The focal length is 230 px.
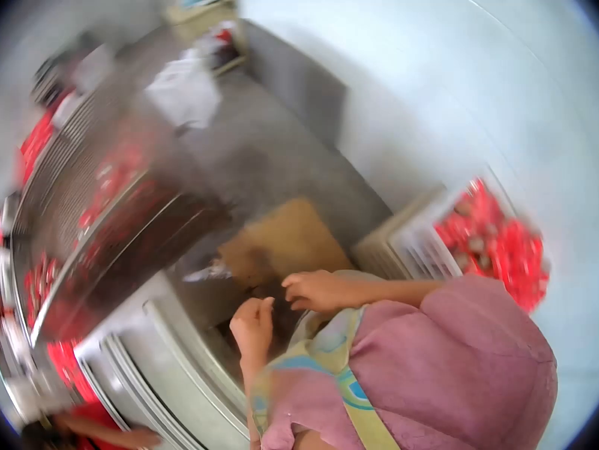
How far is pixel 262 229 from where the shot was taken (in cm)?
131.4

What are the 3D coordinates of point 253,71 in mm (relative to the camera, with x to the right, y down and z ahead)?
(-340, -1126, 1401)

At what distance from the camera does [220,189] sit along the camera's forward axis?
4.182 ft

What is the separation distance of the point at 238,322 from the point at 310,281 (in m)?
0.15

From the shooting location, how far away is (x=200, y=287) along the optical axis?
4.068 feet

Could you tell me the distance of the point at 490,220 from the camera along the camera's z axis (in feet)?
1.57

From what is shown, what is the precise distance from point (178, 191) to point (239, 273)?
77.6cm

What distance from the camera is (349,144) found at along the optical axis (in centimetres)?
127.7

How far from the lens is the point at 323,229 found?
131.3 cm

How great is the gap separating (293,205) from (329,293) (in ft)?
3.22

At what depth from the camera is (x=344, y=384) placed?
17.5 centimetres

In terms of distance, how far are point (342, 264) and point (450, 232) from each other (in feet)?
2.68

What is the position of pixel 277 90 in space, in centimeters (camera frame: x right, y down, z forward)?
(-14.6, -87.9, 133.0)

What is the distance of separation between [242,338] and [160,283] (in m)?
0.34

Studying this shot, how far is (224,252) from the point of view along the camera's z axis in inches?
50.32

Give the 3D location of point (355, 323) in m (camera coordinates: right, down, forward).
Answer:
(0.072, 0.128, 0.276)

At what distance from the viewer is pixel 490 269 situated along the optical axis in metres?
0.45
